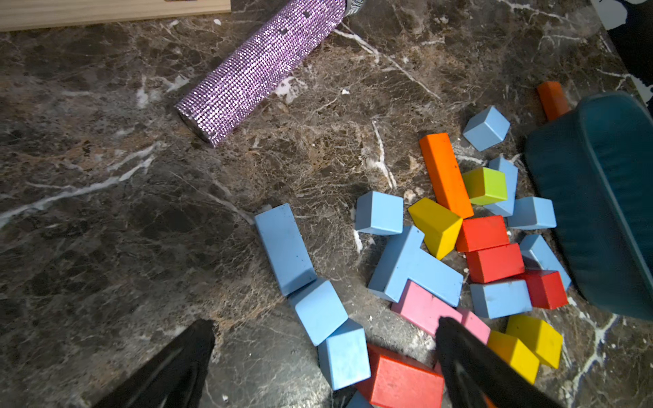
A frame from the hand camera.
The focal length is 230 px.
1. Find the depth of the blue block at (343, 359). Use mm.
154 millimeters or so.
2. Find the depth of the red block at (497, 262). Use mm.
231 millimeters or so.
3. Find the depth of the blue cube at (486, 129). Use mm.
256 millimeters or so.
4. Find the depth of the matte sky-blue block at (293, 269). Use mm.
172 millimeters or so.
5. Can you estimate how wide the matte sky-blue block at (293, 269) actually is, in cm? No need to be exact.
roughly 3 centimeters
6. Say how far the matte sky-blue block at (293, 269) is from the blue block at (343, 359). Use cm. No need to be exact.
Roughly 6 centimeters in a straight line.
